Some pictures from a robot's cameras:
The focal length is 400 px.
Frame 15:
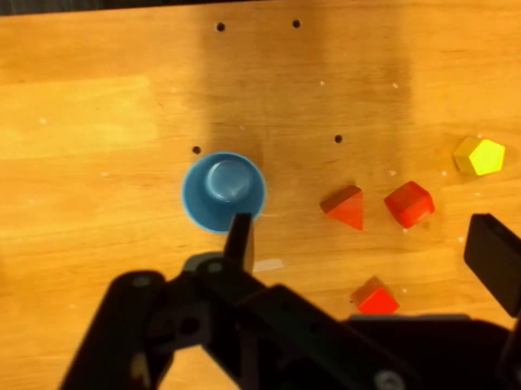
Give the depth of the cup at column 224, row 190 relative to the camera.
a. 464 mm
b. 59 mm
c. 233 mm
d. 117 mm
a.
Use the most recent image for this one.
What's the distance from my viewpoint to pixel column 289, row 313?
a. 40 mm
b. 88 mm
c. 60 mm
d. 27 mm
b.
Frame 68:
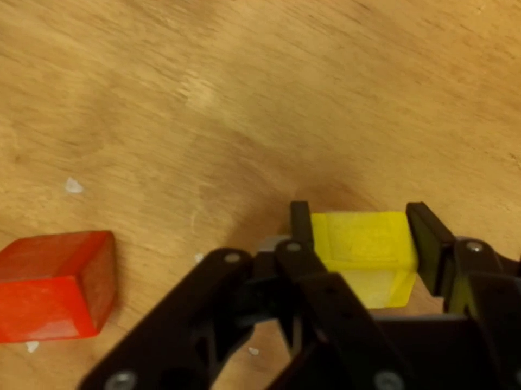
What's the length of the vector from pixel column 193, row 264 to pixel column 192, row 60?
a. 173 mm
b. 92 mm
b.
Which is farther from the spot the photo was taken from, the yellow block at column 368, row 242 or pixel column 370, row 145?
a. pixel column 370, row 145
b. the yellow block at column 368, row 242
a.
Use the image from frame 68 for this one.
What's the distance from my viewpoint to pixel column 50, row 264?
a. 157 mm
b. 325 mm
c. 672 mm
a.
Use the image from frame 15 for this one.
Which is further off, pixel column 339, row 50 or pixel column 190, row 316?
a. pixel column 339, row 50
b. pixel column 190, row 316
a.
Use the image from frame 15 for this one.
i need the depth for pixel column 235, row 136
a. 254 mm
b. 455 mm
b.
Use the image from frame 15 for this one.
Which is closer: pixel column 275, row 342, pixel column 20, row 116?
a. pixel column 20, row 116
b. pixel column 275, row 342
b.
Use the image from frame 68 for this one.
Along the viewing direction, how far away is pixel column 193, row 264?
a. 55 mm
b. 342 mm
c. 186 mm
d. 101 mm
c.
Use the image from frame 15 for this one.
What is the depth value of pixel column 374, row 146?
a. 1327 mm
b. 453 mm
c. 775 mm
b.
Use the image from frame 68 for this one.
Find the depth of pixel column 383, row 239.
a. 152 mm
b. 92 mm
a.
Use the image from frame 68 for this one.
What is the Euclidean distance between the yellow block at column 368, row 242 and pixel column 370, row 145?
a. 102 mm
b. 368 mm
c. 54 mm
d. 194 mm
c.
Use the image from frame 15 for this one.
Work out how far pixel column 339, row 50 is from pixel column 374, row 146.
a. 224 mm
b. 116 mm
b.
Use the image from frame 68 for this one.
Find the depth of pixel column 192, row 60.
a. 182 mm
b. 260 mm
a.
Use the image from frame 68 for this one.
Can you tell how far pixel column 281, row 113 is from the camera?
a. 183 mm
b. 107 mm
a.
